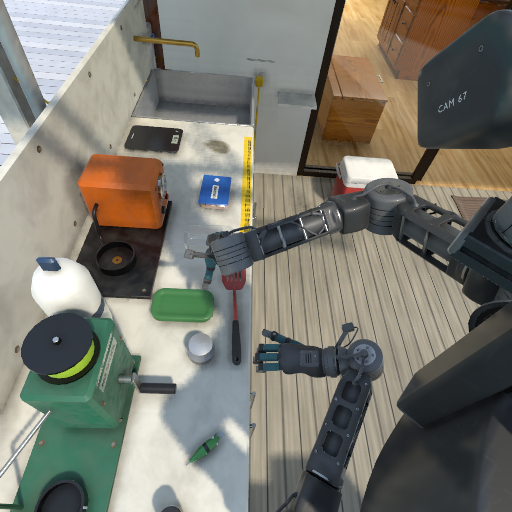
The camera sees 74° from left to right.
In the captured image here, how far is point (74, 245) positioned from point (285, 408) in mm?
1222

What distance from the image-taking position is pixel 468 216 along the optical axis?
265.8 centimetres

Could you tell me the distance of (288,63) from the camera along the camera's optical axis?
2.107 meters

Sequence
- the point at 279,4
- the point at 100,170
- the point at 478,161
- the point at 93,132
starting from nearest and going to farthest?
the point at 100,170 → the point at 93,132 → the point at 279,4 → the point at 478,161

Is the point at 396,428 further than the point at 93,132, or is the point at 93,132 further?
the point at 93,132

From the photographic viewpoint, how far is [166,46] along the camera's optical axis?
203.4 cm

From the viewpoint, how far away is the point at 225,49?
204.6cm

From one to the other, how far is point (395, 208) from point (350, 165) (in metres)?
1.825

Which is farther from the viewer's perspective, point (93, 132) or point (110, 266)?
point (93, 132)

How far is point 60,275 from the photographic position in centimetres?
65.2

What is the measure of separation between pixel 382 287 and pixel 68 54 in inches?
177.01

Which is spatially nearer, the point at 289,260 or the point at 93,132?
the point at 93,132

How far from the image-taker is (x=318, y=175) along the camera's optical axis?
279.3 centimetres

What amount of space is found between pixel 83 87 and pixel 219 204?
0.556 meters

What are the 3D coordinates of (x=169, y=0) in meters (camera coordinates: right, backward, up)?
(-0.476, -1.854, 1.405)

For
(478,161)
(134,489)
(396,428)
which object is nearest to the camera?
(396,428)

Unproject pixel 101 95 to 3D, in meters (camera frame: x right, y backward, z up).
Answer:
(-0.549, -1.198, 0.570)

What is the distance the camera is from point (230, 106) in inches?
78.91

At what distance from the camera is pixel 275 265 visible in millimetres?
2202

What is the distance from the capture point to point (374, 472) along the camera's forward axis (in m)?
0.463

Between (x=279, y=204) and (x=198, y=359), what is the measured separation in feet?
6.099

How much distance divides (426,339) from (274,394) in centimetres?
96.3

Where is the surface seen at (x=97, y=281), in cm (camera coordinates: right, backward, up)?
(-45.8, -97.4, -7.4)
